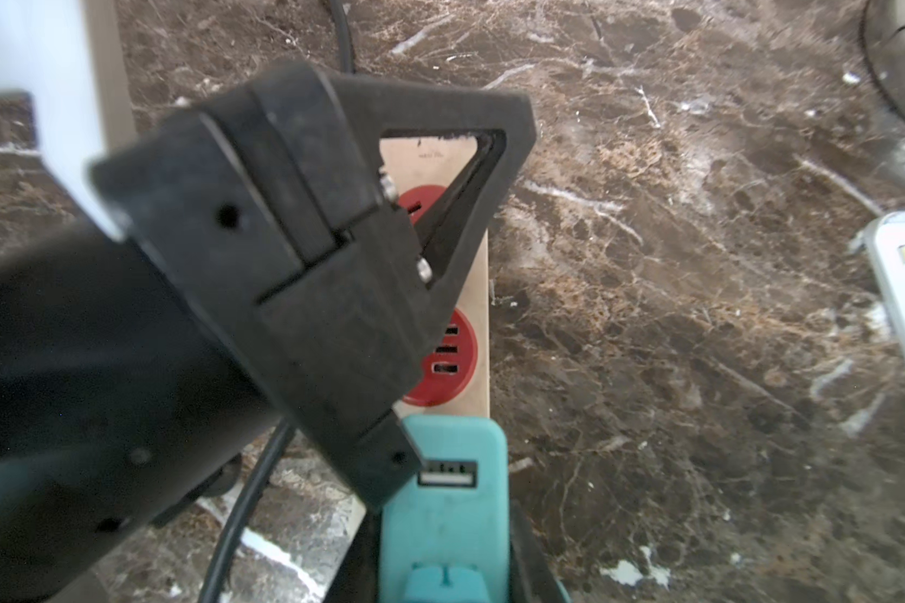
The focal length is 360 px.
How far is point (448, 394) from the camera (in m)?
0.125
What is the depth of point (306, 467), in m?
0.149
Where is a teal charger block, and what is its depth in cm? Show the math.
Position in the image: (445, 524)
Edges: (382, 528), (508, 528)
Size in the image = 508 − 382 = 126 px
Real size ≈ 2.5 cm
Distance = focal length × real size / size in the image = 360 × 2.5 / 126 = 7.1 cm
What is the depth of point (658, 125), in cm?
18.4
